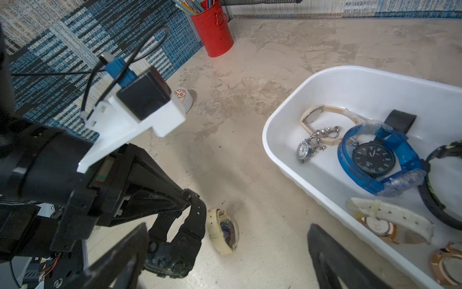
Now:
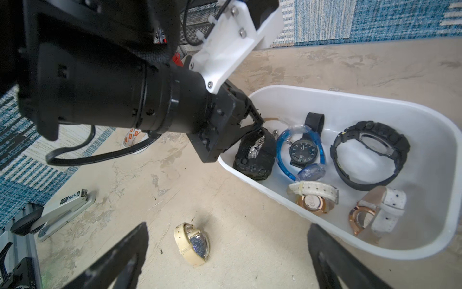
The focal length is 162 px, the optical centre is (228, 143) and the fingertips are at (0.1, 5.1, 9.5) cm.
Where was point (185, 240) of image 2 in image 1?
[217, 227]
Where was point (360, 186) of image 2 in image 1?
[459, 224]
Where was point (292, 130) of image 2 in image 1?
[361, 130]
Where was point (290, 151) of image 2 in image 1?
[353, 154]
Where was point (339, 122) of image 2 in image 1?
[435, 129]
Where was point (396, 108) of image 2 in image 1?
out of view
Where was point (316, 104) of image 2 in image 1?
[409, 100]
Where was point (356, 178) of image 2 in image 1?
[454, 212]
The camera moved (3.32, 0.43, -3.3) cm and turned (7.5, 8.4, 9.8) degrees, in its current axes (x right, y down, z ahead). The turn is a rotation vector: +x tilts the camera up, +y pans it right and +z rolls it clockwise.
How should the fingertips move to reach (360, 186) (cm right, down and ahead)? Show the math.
In image 1: (459, 224)
Lens distortion: small
Corrected for the turn = (459, 224) rotated by (-7.5, -8.4, -9.8) degrees = (418, 200)
Disparity in x = 418 − 360 = 58 px
Pixels from centre = 418 − 228 = 190 px
Depth = (focal length × move right − pixels from centre × move ahead) ÷ disparity = (162 × 3.32 − 190 × (-3.3)) ÷ 58 = (537.84 − (-627)) ÷ 58 = 1164.84 ÷ 58 = 20.1 cm
Right of the camera ≈ 16.5 cm
Down from the camera ≈ 5.0 cm
From the fingertips = (right, down, depth) − fingertips = (16.5, 5.0, 20.1) − (0.1, 5.1, 9.5) = (16.4, -0.1, 10.6) cm
Is that point where the fingertips would close? no
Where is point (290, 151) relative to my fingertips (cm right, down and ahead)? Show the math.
In image 1: (353, 154)
Lens distortion: small
Corrected for the turn = (353, 154) rotated by (-7.5, -8.4, -9.8) degrees = (321, 156)
Disparity in x = 321 − 290 = 31 px
Pixels from centre = 321 − 228 = 93 px
Depth = (focal length × move right − pixels from centre × move ahead) ÷ disparity = (162 × 3.32 − 93 × (-3.3)) ÷ 31 = (537.84 − (-306.9)) ÷ 31 = 844.74 ÷ 31 = 27.2 cm
Right of the camera = (x − centre x) × depth ÷ focal length = (290 − 228) × 27.2 ÷ 162 = 10.4 cm
Down from the camera = (y − centre y) × depth ÷ focal length = (151 − 143) × 27.2 ÷ 162 = 1.3 cm
From the fingertips = (right, down, depth) − fingertips = (10.4, 1.3, 27.2) − (0.1, 5.1, 9.5) = (10.3, -3.8, 17.7) cm
Is that point where the fingertips would close? no
